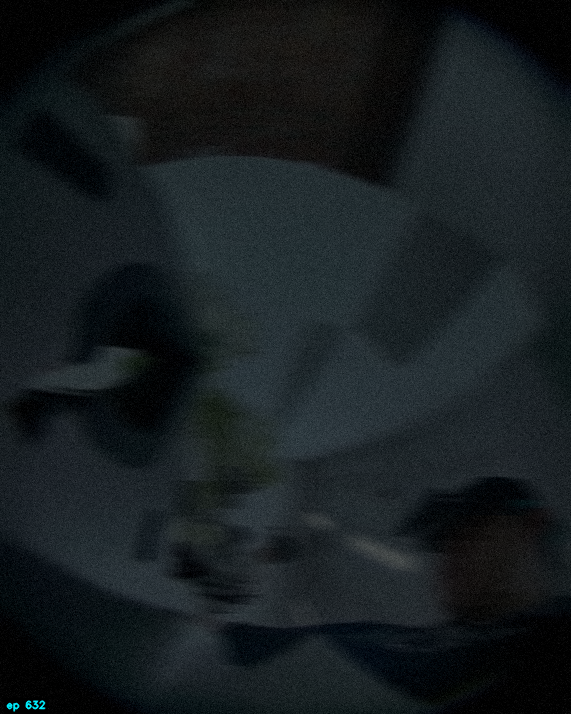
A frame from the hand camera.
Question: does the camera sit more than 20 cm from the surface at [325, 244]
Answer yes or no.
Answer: Yes.

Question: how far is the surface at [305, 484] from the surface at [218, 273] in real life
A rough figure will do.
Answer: 540 cm.

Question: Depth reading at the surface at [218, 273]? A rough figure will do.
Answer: 45 cm.

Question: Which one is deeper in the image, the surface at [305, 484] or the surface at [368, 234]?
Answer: The surface at [305, 484].

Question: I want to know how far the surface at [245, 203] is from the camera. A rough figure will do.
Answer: 30 cm.

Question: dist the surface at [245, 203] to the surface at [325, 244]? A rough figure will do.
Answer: 21 cm.

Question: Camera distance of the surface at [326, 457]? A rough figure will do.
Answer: 358 cm.

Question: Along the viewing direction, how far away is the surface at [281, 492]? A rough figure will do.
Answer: 386 cm.

